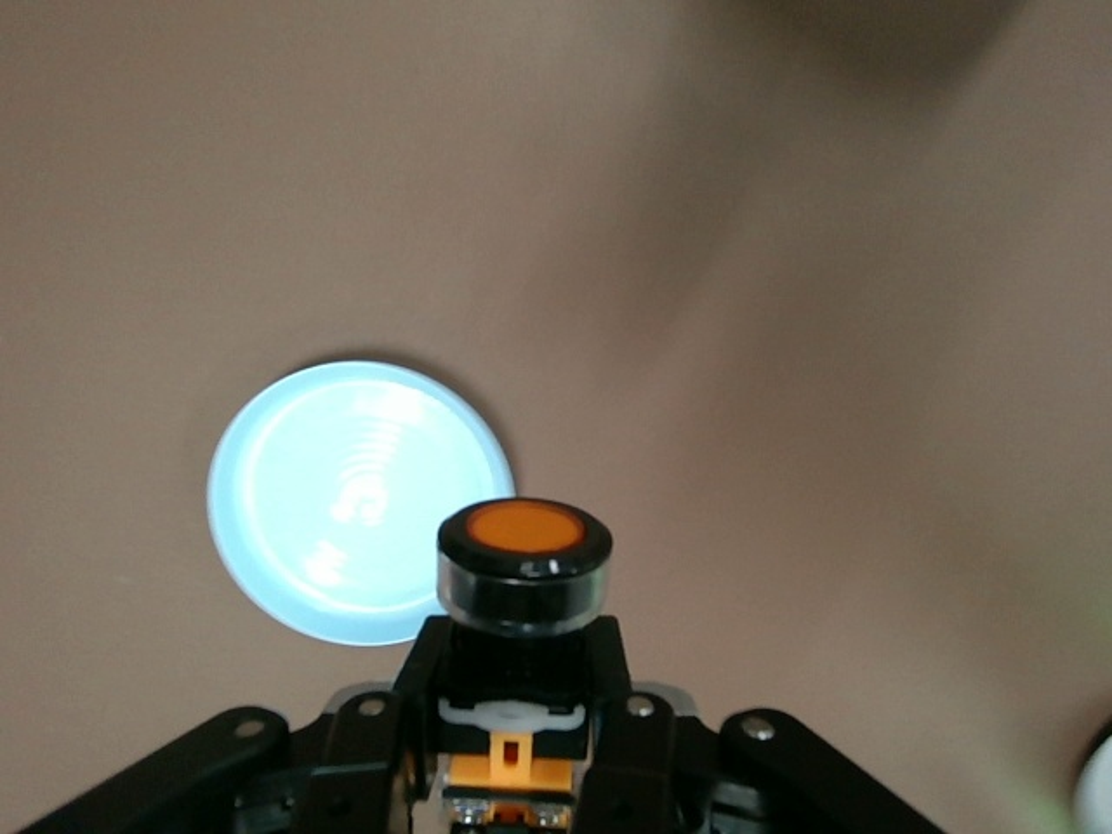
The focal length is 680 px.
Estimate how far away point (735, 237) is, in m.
0.409
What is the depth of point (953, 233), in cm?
41.6
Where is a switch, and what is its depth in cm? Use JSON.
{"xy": [523, 565], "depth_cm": 12.7}
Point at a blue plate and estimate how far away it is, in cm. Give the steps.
Position in the image: (360, 501)
Endpoints: (271, 614), (425, 377)
Apparent span = sqrt((425 - 271)**2 + (614 - 377)**2) = 283 px
Actual span ~ 18.2 cm
Distance from the camera = focal length * actual span / apparent span = 680 * 18.2 / 283 = 43.7 cm
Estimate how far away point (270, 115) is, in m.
0.379
